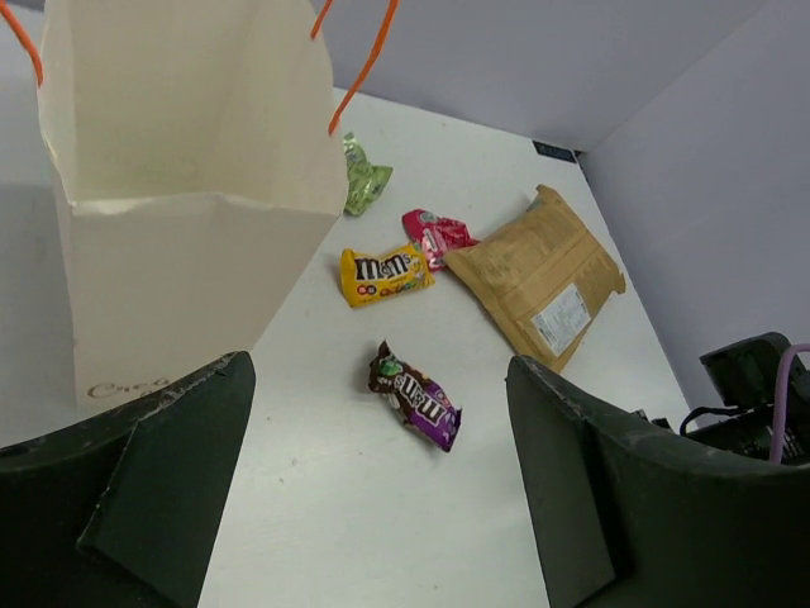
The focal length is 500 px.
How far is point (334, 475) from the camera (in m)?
0.457
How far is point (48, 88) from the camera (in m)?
0.207
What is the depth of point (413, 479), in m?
0.493
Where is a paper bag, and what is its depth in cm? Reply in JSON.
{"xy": [541, 275], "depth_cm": 63.6}
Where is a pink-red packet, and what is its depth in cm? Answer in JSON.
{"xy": [437, 234], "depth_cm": 63.6}
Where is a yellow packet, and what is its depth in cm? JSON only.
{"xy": [370, 278], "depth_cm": 54.4}
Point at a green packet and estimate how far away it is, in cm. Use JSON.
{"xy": [370, 177], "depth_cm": 60.5}
